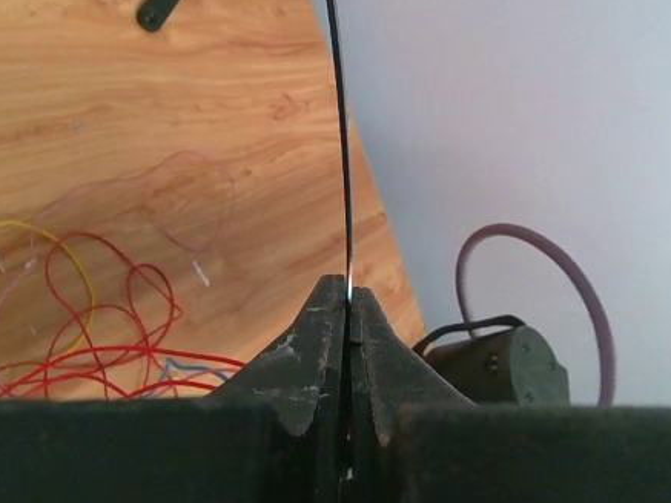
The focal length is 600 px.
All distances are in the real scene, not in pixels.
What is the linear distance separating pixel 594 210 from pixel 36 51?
66.0 centimetres

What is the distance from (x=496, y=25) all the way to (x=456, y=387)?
1.985 feet

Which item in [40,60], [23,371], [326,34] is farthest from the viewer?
[326,34]

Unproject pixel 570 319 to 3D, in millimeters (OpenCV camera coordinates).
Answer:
(327, 95, 832)

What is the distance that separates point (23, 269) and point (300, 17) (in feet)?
1.712

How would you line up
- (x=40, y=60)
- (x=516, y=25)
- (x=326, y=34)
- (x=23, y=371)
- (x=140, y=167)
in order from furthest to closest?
(x=326, y=34) → (x=516, y=25) → (x=140, y=167) → (x=40, y=60) → (x=23, y=371)

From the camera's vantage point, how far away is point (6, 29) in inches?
17.00

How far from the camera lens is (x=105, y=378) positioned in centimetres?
44.3

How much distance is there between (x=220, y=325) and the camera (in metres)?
0.549

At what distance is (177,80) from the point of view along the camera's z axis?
0.568 meters

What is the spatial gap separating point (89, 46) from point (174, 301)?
0.734ft

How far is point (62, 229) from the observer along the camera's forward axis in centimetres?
43.9

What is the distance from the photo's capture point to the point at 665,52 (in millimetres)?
686

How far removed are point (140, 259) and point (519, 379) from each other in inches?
12.63

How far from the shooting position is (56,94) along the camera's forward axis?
1.495 feet

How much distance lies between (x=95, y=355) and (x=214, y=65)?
0.326 metres

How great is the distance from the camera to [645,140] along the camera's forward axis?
72.3 centimetres

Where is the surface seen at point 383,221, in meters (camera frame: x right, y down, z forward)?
(0.068, -0.043, 0.852)

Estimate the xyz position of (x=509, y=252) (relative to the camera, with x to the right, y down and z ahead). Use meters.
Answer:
(0.245, 0.001, 0.844)

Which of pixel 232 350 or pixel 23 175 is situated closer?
pixel 23 175

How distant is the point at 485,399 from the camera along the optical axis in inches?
11.79

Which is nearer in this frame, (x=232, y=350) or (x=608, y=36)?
(x=232, y=350)
